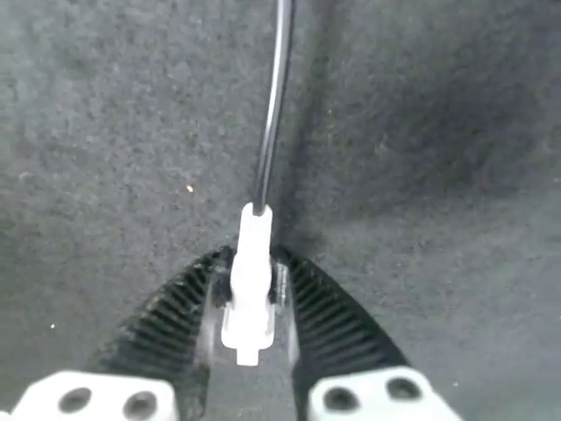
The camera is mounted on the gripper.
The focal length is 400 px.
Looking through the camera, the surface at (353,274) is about 5.7 inches away.
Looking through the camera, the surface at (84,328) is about 6.4 inches away.
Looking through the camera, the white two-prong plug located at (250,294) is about 4.7 inches away.
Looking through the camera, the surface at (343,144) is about 4.3 inches away.
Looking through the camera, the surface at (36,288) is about 5.8 inches away.
